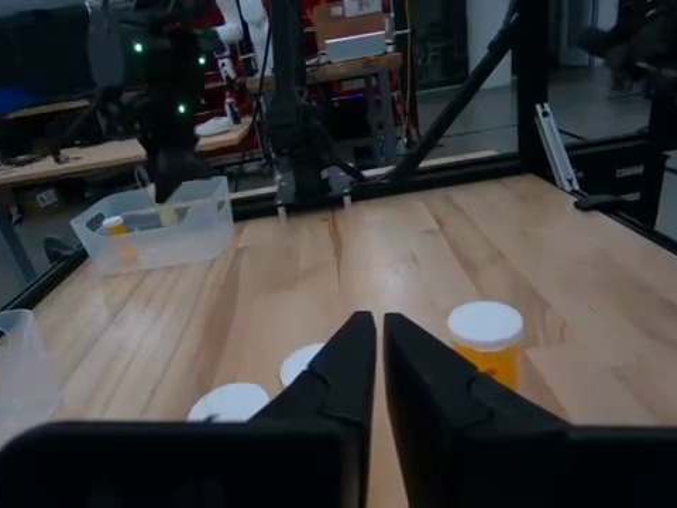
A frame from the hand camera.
Given the point at 419,335 and the point at 428,151, return the one closer to the camera.
[A] the point at 428,151
[B] the point at 419,335
[B]

Is it the case that the point at 51,93 is closer to the camera than the point at 151,345?
[A] No
[B] Yes
[A]

how far away is the point at 453,247 from the camera in this shot
[A] 54.0 cm
[B] 16.4 cm
[C] 98.0 cm
[D] 29.7 cm
[A]

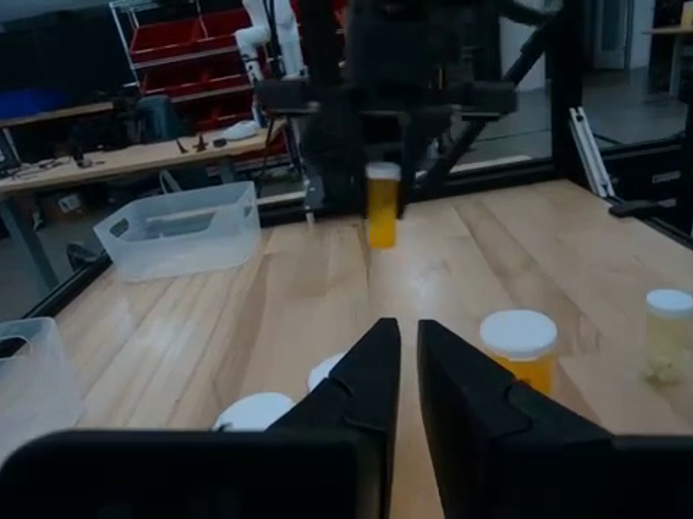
Given the point at 158,69 and the point at 342,404, return the one closer to the camera.
[A] the point at 158,69
[B] the point at 342,404
[B]

Is it the case that the point at 572,248 is closer to the camera than the point at 692,172?
[A] No
[B] Yes
[B]

how far away is the point at 207,289 from the camera in this shot
[A] 28.6 cm
[B] 58.0 cm
[C] 14.1 cm
[B]

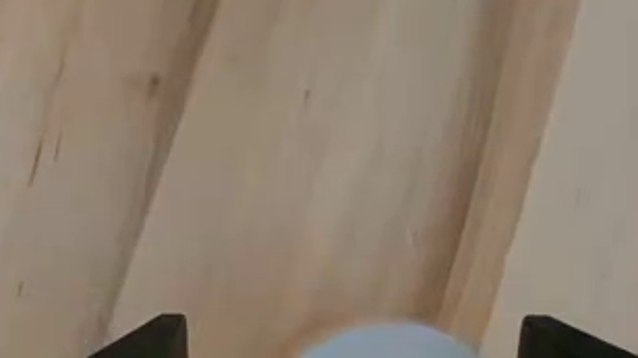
how far away is the point at 417,272 from the camera in this shot
[A] 17.4 cm
[B] 11.9 cm
[A]

